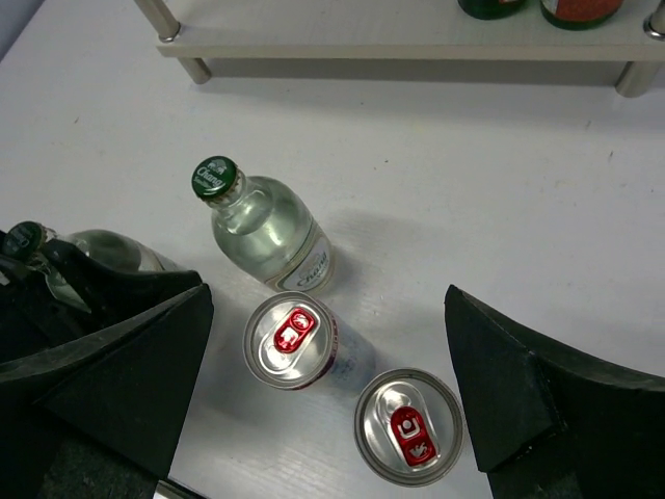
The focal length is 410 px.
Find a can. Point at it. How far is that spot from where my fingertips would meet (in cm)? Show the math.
Where the fingertips would meet: pixel (326, 298), depth ≈ 14.9 cm
Can: pixel (296, 345), depth ≈ 21.4 cm
Forward = object depth - fingertip depth = 21.4 - 14.9 = 6.5 cm
Right of the fingertips ≈ -1.8 cm
Down from the fingertips ≈ 3.3 cm
Straight-line distance = sqrt(forward^2 + right^2 + down^2) = sqrt(6.5^2 + (-1.8)^2 + 3.3^2) = 7.5 cm
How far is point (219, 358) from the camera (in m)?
0.364
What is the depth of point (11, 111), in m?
0.569
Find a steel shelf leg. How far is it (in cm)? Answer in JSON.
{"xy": [160, 15], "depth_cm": 41.5}
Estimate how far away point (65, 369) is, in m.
0.075
